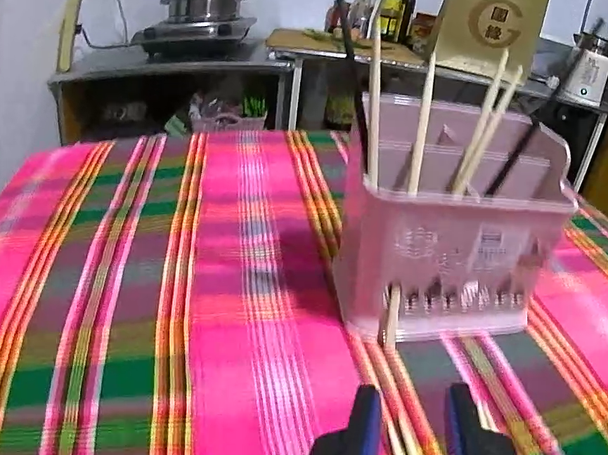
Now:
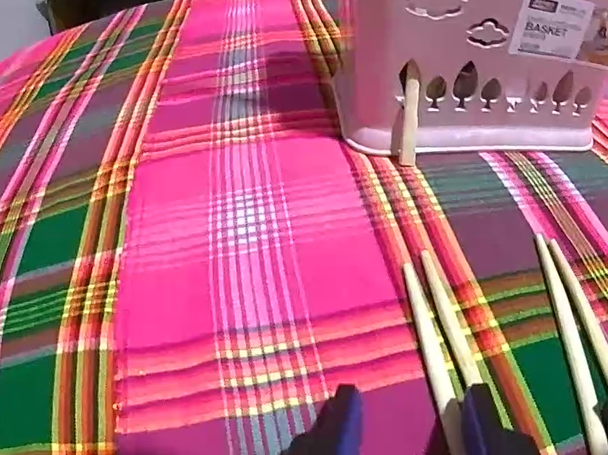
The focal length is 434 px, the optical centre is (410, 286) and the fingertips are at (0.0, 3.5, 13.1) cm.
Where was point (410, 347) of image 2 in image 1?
out of view
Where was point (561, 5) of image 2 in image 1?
[504, 236]
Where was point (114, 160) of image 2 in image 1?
[169, 317]
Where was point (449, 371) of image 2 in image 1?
out of view
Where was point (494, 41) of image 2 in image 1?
[455, 262]
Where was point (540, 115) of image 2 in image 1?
[487, 307]
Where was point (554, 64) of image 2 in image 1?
[498, 274]
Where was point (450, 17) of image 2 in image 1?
[425, 251]
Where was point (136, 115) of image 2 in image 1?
[178, 274]
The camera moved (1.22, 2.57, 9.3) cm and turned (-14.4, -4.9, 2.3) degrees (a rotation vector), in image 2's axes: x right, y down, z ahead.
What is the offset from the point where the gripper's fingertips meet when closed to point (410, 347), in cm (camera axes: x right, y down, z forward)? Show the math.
In image 1: out of view, so can't triangulate
Depth ≈ 14.1 cm
Right of the camera = (x - centre x) · depth / focal length = (410 - 410) · 14.1 / 434 = 0.0 cm
Down from the camera = (y - centre y) · depth / focal length = (347 - 286) · 14.1 / 434 = 2.0 cm
From the fingertips = (right, down, depth) - fingertips = (0.0, 2.0, 14.1) - (0.0, 3.5, 13.1) = (0.0, -1.5, 1.0) cm
Between the fingers? maybe
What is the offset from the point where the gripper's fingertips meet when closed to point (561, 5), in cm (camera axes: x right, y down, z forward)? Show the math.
In image 1: (504, 236)
Lens distortion: too large to triangulate
Depth ≈ 15.5 cm
Right of the camera ≈ 6.8 cm
Down from the camera ≈ -12.5 cm
From the fingertips = (right, down, depth) - fingertips = (6.8, -12.5, 15.5) - (0.0, 3.5, 13.1) = (6.8, -16.0, 2.4) cm
Between the fingers? no
